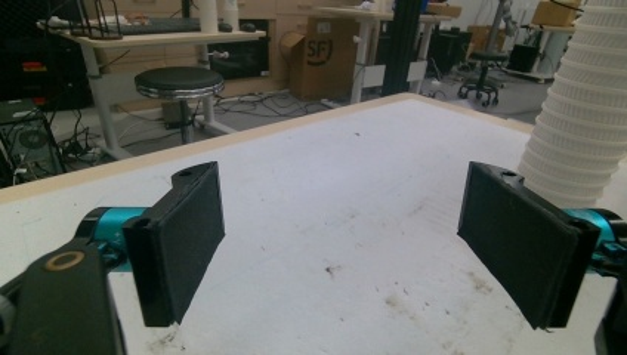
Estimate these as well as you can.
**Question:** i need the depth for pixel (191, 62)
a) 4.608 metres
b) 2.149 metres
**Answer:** b

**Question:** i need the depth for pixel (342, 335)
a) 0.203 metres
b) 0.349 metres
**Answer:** a

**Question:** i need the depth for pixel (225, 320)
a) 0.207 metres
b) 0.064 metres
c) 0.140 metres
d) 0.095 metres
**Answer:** a

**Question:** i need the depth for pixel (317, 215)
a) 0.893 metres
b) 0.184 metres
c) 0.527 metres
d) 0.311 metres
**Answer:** d

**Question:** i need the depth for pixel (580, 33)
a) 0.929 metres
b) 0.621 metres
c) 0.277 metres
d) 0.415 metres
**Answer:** c

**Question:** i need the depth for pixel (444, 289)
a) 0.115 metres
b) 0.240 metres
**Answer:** b

